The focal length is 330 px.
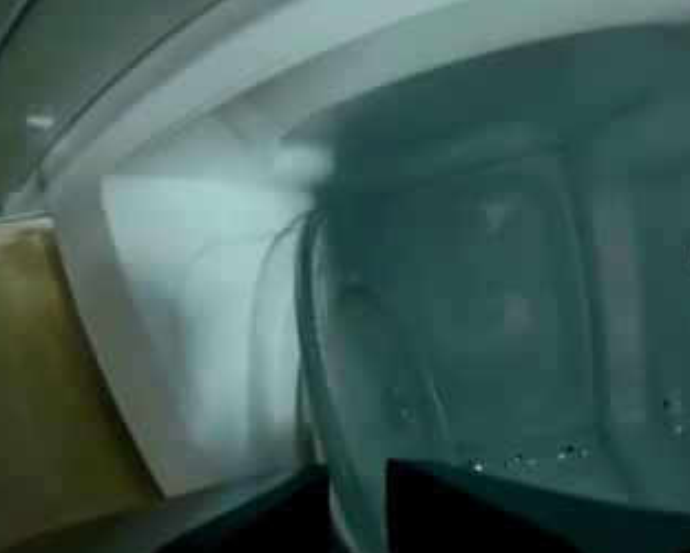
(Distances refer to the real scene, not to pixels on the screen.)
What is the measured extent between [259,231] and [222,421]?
0.08 meters

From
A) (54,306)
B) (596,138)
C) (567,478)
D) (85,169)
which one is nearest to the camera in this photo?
(85,169)

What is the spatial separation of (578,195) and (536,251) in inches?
2.33

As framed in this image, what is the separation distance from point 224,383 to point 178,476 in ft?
0.12

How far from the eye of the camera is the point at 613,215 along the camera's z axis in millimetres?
200

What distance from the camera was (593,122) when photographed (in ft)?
0.53

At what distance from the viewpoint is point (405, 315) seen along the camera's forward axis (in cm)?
29.6

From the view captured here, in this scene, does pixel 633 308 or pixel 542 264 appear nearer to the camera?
pixel 633 308

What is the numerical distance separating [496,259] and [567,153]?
107mm

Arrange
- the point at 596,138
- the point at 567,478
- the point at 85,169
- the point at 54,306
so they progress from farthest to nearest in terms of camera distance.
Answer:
the point at 567,478 > the point at 596,138 > the point at 54,306 > the point at 85,169

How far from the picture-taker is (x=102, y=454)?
0.09 meters

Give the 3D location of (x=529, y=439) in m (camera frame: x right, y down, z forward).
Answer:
(0.188, 0.165, 0.289)

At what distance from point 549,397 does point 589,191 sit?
0.645ft

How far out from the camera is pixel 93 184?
6.6 centimetres

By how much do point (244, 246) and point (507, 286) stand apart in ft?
0.79

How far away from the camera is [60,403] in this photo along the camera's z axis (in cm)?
8.3

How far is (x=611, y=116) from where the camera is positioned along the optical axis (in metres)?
0.14

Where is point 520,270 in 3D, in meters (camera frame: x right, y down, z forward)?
(0.156, -0.006, 0.275)

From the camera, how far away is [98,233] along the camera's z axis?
71 millimetres

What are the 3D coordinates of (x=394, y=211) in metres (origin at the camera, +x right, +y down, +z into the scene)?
(0.043, -0.057, 0.287)

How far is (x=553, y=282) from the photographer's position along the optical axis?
267 millimetres

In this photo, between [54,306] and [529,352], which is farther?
[529,352]

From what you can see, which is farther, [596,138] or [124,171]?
[596,138]
